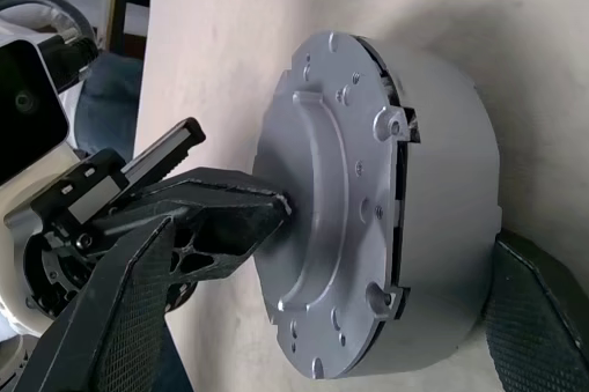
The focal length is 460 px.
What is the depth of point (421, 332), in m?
0.088
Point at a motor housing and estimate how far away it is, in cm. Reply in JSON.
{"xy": [442, 209], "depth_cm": 8.5}
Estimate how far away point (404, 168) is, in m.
0.082
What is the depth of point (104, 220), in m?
0.147
